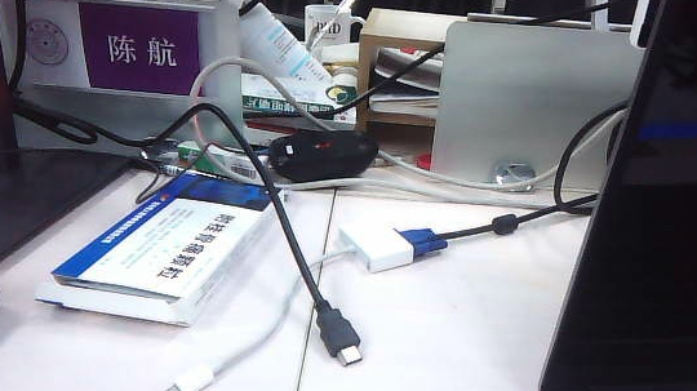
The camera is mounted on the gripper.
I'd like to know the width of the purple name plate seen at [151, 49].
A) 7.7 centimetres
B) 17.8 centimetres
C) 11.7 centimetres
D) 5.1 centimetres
A
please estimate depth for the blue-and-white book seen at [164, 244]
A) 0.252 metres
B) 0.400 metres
B
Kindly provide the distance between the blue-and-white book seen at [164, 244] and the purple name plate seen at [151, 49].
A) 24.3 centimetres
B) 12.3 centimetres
A
